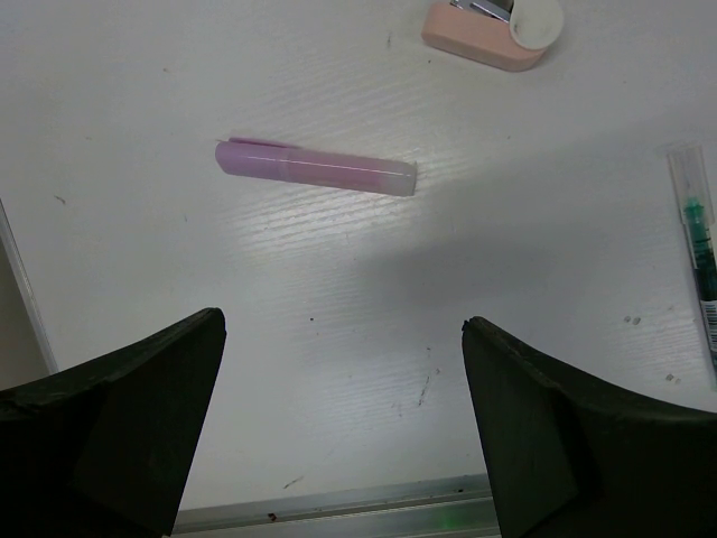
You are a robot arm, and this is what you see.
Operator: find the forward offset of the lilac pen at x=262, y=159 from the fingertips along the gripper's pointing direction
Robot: 13.1 centimeters
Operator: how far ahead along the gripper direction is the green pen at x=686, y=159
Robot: 11.5 centimeters
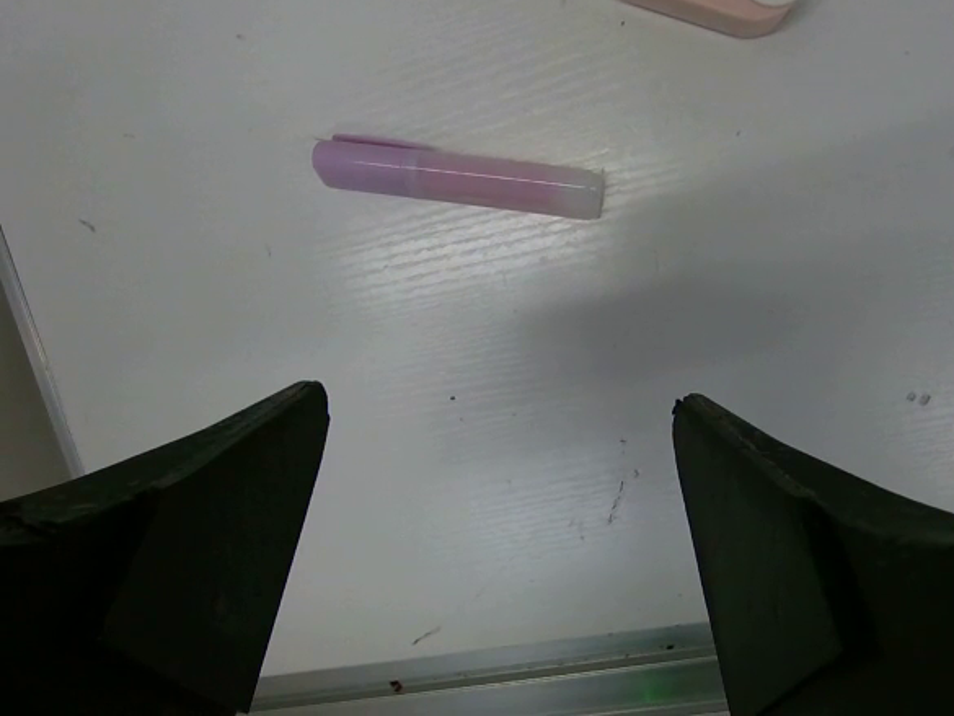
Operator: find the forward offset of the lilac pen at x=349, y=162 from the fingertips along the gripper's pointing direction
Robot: 13.3 centimeters
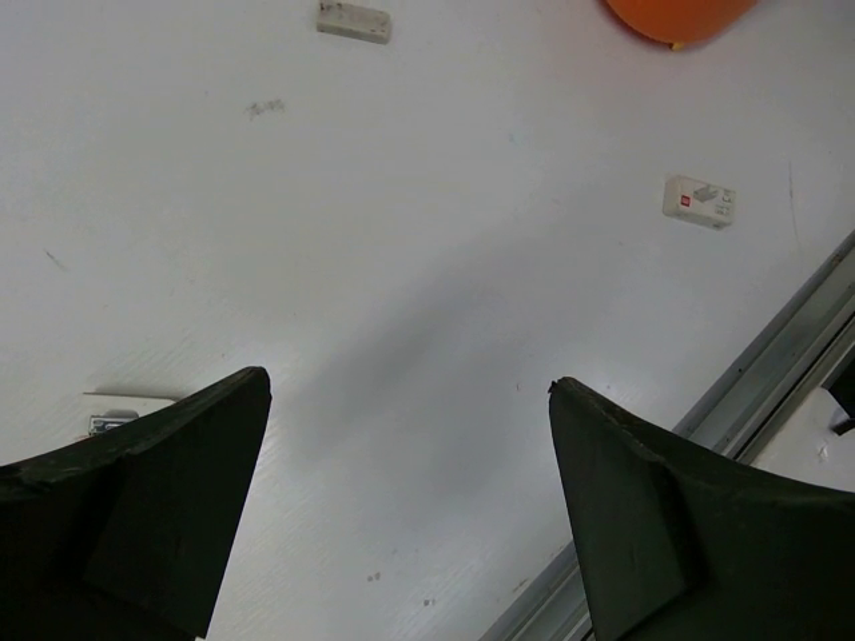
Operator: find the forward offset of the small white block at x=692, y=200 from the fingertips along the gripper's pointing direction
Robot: 26.6 centimeters
